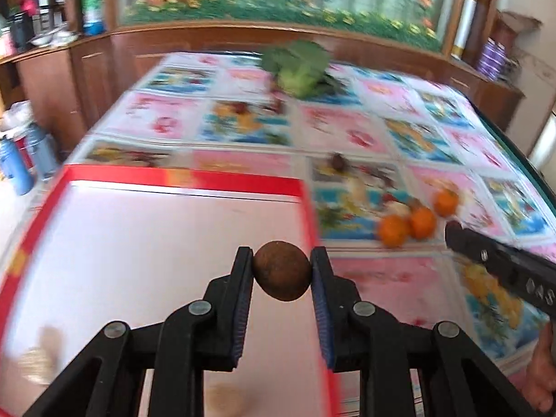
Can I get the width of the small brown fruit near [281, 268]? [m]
0.025 m
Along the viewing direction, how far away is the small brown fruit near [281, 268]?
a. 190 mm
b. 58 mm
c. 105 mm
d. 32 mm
c
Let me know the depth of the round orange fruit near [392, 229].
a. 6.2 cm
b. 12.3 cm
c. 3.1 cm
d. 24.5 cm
d
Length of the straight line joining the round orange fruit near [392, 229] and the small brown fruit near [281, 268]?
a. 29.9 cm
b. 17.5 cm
b
